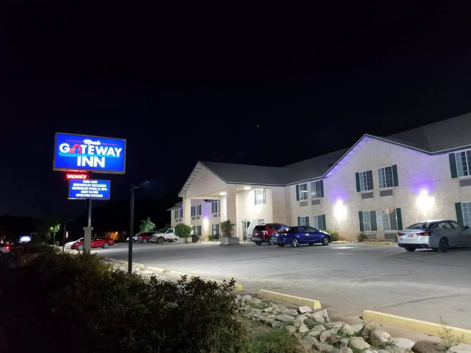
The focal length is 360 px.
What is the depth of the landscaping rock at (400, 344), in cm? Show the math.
Edges: (390, 339), (412, 346)
Physical size: about 30.2 cm
Size in pixels = sqrt((412 - 390)^2 + (346 - 339)^2) = 23 px
Depth = focal length * physical size / size in pixels = 360 * 30.2 / 23 = 472.7 cm
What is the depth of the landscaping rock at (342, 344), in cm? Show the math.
Edges: (335, 344), (348, 342)
Physical size: about 18.3 cm
Size in pixels = sqrt((348 - 335)^2 + (344 - 342)^2) = 13 px
Depth = focal length * physical size / size in pixels = 360 * 18.3 / 13 = 506.8 cm
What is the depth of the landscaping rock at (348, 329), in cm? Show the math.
Edges: (340, 331), (354, 331)
Physical size: about 19.6 cm
Size in pixels = 354 - 340 = 14 px
Depth = focal length * physical size / size in pixels = 360 * 19.6 / 14 = 504.0 cm
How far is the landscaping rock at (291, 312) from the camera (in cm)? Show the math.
Edges: (284, 311), (298, 313)
Physical size: about 25.3 cm
Size in pixels = sqrt((298 - 284)^2 + (313 - 311)^2) = 14 px
Depth = focal length * physical size / size in pixels = 360 * 25.3 / 14 = 650.6 cm
